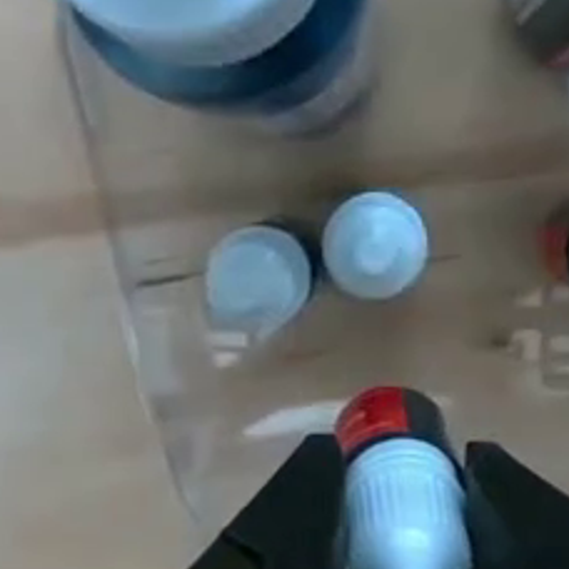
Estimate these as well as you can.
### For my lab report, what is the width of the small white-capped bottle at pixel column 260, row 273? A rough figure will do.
My estimate is 18 mm.

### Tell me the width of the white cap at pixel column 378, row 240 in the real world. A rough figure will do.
Somewhere near 17 mm.

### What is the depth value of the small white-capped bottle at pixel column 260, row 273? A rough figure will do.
It's 129 mm away.

